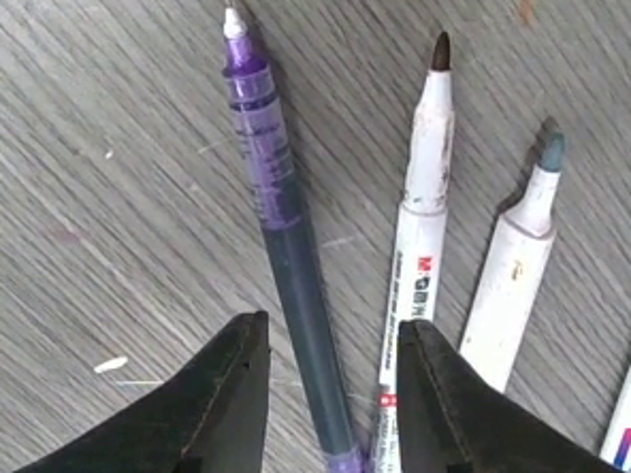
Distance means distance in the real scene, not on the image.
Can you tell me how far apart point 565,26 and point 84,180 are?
0.336ft

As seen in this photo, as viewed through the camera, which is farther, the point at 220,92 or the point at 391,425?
the point at 391,425

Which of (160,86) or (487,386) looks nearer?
(487,386)

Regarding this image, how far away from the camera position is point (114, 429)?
0.306ft

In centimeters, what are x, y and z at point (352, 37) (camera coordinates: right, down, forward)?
(0.7, -3.9, 16.2)

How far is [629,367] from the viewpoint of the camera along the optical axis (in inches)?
7.68

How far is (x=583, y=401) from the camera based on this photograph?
0.205 metres

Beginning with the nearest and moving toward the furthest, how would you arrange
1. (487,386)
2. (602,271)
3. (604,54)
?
(487,386) → (604,54) → (602,271)

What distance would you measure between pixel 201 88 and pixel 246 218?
0.099ft

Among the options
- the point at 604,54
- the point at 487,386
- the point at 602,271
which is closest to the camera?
the point at 487,386

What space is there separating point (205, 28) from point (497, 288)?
8.1 centimetres

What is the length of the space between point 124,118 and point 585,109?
0.093m

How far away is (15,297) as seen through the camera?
0.191 metres

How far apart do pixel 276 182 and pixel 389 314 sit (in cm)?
4.2

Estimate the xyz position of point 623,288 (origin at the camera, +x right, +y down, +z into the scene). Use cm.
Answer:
(7.1, 1.2, 18.9)

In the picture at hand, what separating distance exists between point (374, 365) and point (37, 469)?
4.94 inches

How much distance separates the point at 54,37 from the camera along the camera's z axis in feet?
0.533

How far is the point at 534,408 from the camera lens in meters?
0.206

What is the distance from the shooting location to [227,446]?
0.094 m

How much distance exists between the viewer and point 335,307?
192 mm

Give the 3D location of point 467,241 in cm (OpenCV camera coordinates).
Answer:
(3.4, 0.1, 18.4)

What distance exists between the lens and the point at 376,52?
0.536ft

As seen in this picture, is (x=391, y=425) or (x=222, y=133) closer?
(x=222, y=133)
